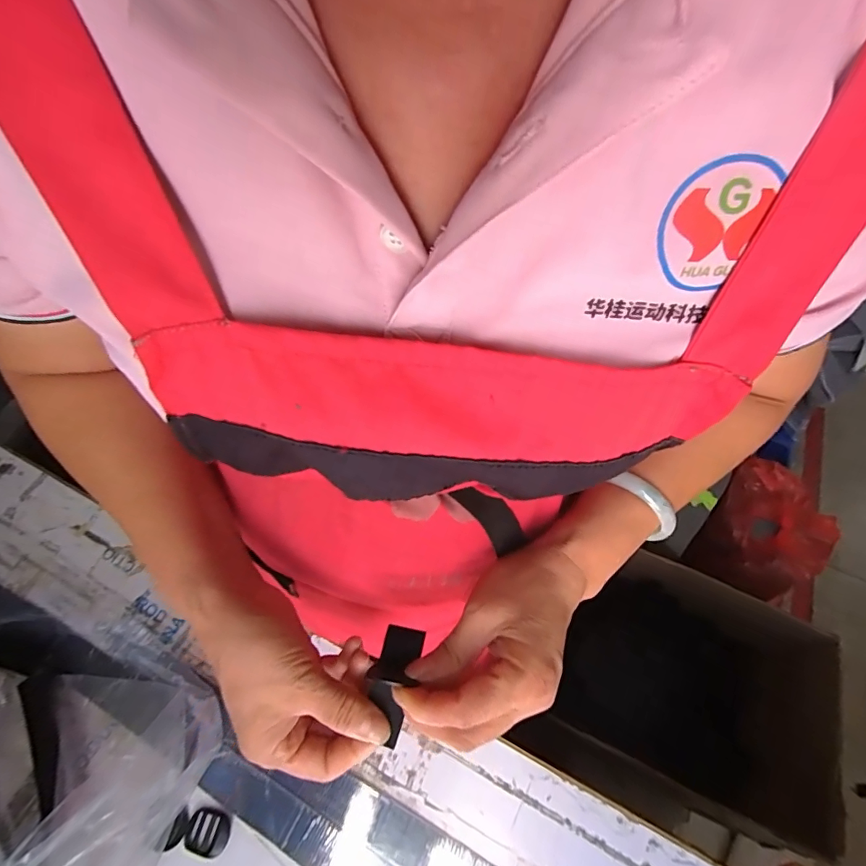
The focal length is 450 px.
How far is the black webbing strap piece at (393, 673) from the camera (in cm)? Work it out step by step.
Edge pixels: (424, 632), (384, 746)
Actual size ≈ 7.2 cm
Apparent size = √((424 − 384)² + (746 − 632)²) = 121 px
Distance from the camera = focal length × actual size ÷ apparent size = 450 × 7.2 ÷ 121 = 26.8 cm
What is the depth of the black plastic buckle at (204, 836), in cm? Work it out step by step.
Edge pixels: (216, 807), (200, 857)
Actual size ≈ 4.7 cm
Apparent size = √((216 − 200)² + (857 − 807)²) = 52 px
Distance from the camera = focal length × actual size ÷ apparent size = 450 × 4.7 ÷ 52 = 40.7 cm
